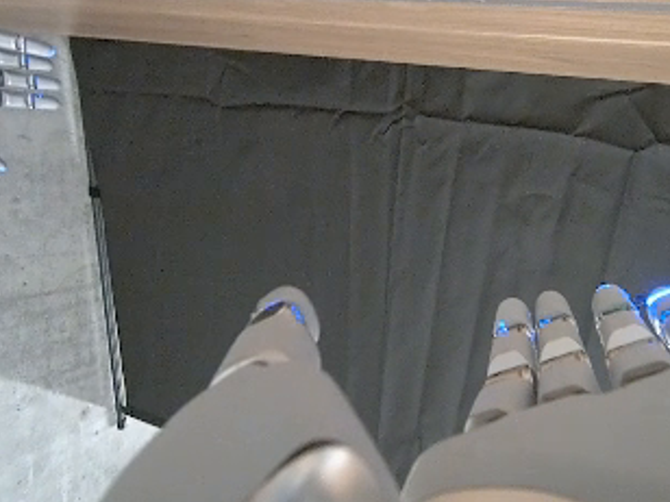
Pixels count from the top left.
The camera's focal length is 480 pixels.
[request] Checking: how far is the point at x=144, y=5 from my camera right now? Give it in centimetres. Round it. Answer in JSON.
[reply] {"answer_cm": 72}
[request] How far into the scene is the point at x=96, y=420, counting from the camera? Give it in centimetres. Round it. Answer in JSON.
[reply] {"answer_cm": 145}
[request] Depth estimate for the point at x=127, y=90, please. Give it in centimetres. Round it. Answer in JSON.
[reply] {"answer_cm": 121}
